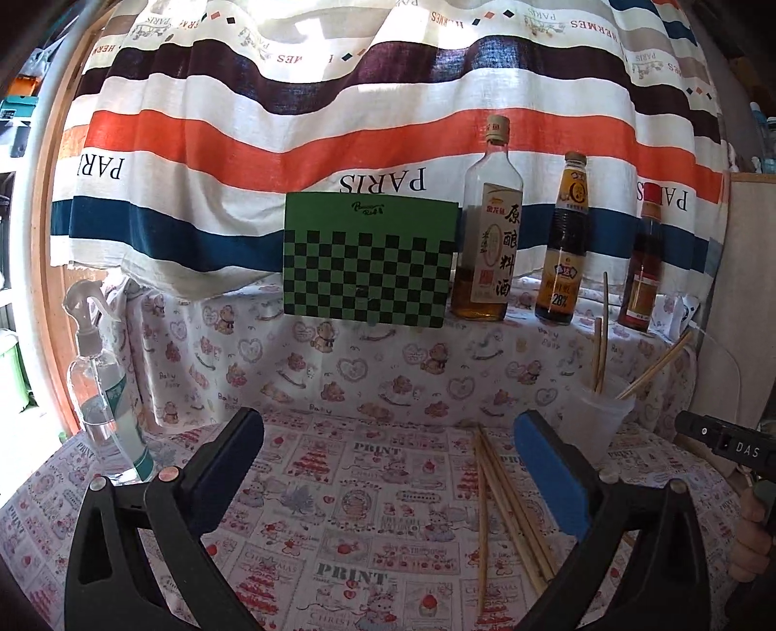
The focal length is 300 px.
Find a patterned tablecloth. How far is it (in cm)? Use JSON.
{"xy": [339, 485], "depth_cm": 26.5}
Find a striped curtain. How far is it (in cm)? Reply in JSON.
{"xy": [339, 121], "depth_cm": 29.2}
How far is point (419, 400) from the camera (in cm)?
35.7
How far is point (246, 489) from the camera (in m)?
0.236
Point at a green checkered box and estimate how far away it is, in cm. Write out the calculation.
Pixel: (370, 262)
Opposite edges: (282, 251), (451, 266)
Span in the image = sqrt((451 - 282)**2 + (266 - 251)**2) = 170 px
True span ~ 17.3 cm
Depth = focal length * true span / span in the image = 300 * 17.3 / 170 = 30.5 cm
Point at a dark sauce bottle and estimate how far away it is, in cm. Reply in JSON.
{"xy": [565, 242], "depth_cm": 33.4}
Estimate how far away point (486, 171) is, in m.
0.295
